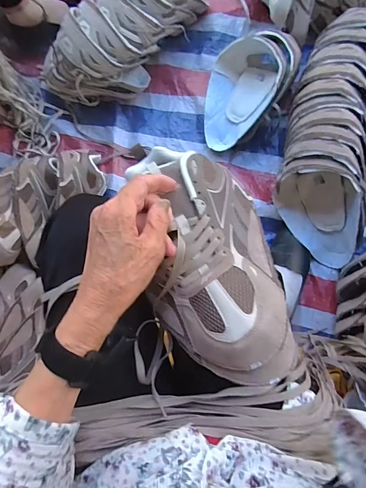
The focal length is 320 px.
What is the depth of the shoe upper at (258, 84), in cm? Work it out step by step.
Opposite edges: (292, 37), (207, 146)
Actual span ~ 33.1 cm
Apparent span = sqrt((292 - 207)**2 + (146 - 37)**2) = 138 px
Distance = focal length * actual span / apparent span = 320 * 33.1 / 138 = 76.8 cm
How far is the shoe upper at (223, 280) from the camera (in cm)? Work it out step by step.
Opposite edges: (162, 147), (243, 385)
Actual span ~ 26.7 cm
Apparent span = sqrt((243 - 162)**2 + (385 - 147)**2) = 251 px
Distance = focal length * actual span / apparent span = 320 * 26.7 / 251 = 34.0 cm
